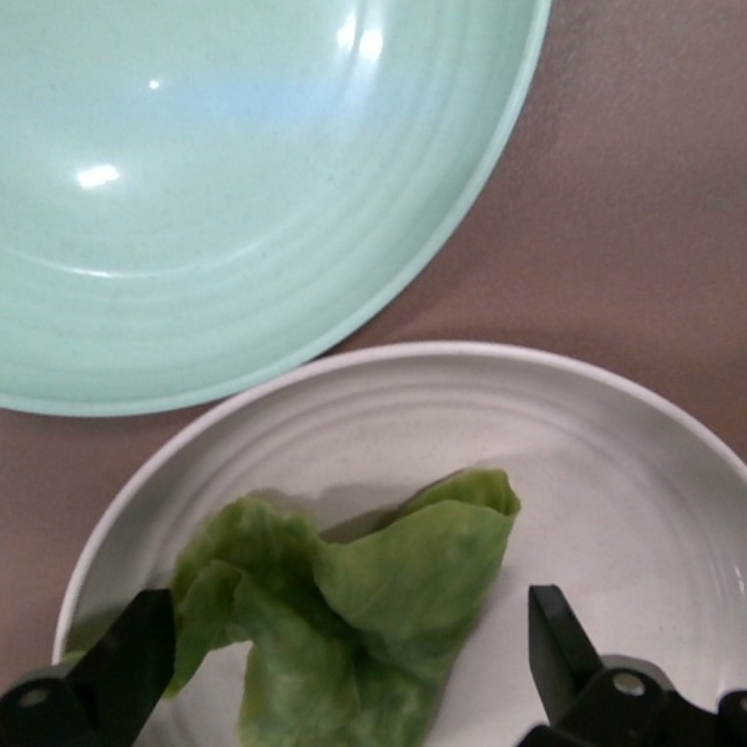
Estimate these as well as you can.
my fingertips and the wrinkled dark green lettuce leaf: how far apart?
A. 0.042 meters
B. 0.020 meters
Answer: B
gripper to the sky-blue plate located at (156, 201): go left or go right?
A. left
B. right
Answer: A
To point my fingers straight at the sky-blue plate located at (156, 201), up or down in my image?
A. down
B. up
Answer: B
